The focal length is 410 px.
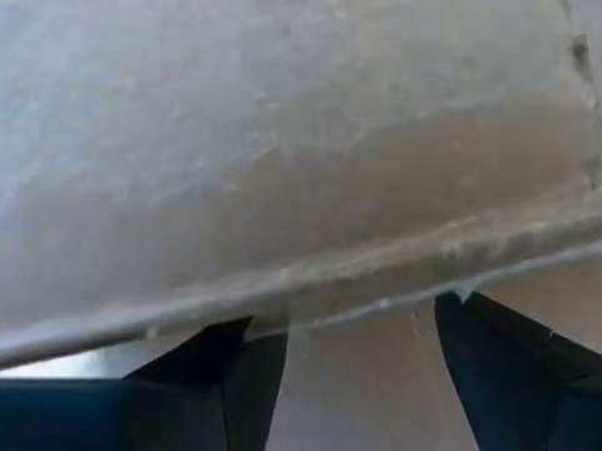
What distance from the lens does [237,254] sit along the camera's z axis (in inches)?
2.80

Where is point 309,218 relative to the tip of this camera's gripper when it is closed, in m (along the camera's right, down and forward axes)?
(-0.015, -0.021, -0.038)

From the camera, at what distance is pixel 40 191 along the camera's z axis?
7.4 centimetres

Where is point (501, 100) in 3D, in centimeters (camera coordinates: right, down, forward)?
(3.5, -2.2, 6.8)

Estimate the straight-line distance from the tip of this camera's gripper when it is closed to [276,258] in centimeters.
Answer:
4.5

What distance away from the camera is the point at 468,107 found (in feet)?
0.226

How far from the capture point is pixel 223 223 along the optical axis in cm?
7.1

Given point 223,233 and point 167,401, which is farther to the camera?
point 223,233

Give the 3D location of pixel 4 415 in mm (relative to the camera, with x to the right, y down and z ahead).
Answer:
(-25, 16, 36)

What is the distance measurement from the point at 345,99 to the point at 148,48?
0.037 m

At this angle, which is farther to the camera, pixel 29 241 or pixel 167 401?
pixel 29 241

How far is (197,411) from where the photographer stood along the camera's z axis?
0.162ft

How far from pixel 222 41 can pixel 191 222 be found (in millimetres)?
33

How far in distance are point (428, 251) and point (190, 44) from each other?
0.183 feet

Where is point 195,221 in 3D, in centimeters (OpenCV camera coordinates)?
(-1.8, -0.1, 7.1)

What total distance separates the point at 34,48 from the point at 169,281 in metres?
0.050

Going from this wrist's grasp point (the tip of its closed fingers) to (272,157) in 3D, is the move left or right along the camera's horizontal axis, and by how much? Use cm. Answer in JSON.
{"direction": "left", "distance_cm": 2.1}

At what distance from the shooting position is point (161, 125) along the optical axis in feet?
0.239

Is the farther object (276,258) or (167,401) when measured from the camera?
(276,258)

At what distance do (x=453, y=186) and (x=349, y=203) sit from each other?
1.8cm

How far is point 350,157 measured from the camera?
6.9cm

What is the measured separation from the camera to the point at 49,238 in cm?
7.3

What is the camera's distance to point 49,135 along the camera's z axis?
7.5cm
